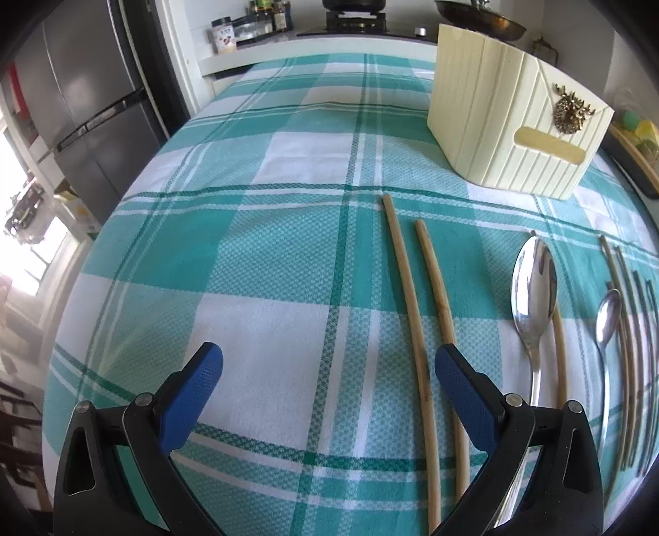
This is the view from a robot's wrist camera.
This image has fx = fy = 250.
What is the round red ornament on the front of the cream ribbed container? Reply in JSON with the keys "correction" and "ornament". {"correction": "The ornament is not red; it is brownish gold.", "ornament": "a spiky, pinecone-like decoration"}
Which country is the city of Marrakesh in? Marrakesh is in Morocco.
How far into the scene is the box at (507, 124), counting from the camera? about 126 mm
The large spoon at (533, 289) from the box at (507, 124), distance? about 118 mm
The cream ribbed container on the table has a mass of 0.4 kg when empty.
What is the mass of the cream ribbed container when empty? 0.4 kg
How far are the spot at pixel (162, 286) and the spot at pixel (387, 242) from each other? about 154 mm
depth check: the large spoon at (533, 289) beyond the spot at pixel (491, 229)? no
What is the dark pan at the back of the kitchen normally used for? It is normally used for frying or cooking food on a stove.
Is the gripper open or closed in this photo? It is open.
